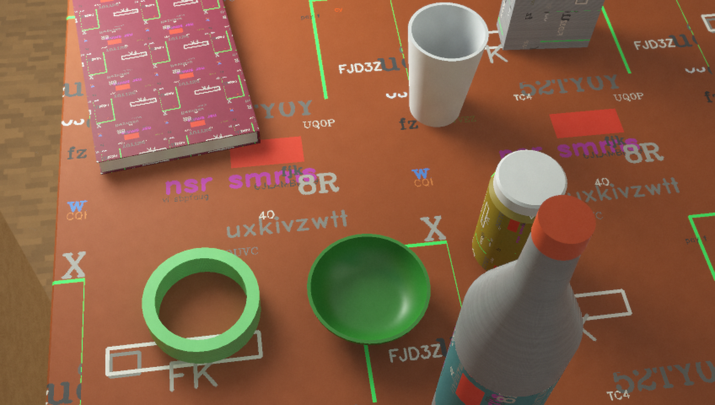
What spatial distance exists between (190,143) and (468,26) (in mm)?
283

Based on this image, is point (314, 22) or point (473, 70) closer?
point (473, 70)

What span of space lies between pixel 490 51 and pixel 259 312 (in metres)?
0.39

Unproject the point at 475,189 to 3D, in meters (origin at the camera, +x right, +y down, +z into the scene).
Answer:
(0.112, -0.012, 0.823)

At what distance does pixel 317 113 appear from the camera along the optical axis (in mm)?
867

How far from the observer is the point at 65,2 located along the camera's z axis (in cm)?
224.5

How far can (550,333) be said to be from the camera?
506 millimetres

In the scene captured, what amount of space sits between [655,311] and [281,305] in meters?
0.33

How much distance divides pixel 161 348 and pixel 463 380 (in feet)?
0.90

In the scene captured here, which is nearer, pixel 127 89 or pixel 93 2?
pixel 127 89

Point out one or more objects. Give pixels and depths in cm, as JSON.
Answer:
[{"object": "bottle", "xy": [521, 316], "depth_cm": 50.1}]

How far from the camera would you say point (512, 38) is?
35.81 inches

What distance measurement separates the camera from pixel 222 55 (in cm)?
87.8

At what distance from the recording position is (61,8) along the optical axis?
7.325ft

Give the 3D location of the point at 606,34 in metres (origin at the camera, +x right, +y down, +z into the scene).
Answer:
(0.271, -0.183, 0.944)

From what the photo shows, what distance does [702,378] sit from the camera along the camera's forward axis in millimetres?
726

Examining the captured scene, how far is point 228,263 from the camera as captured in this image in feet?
2.43

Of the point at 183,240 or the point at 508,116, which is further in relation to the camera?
the point at 508,116
